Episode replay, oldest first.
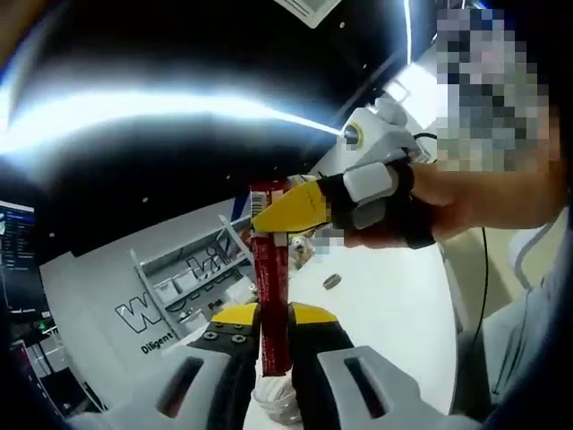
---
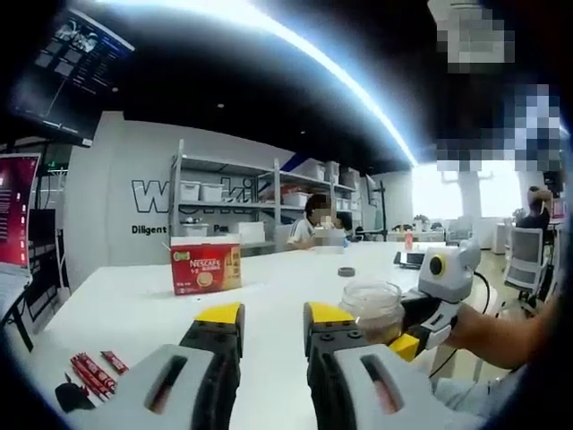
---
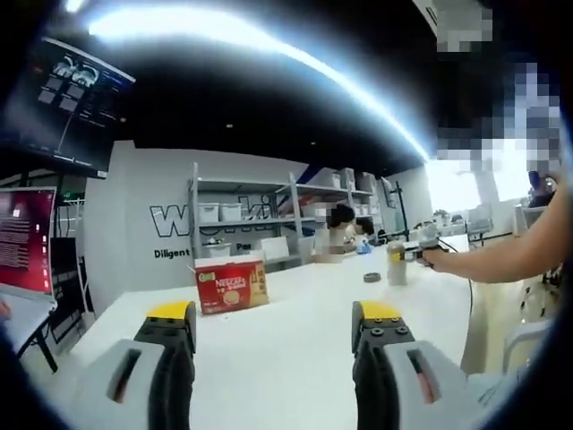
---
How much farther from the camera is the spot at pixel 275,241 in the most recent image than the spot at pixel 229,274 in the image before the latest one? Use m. 2.08
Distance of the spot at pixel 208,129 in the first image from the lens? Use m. 2.27
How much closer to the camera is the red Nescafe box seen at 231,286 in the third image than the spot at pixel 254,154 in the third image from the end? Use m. 2.96
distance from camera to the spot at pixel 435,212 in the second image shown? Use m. 4.07
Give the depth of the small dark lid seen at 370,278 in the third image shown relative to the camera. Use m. 0.71
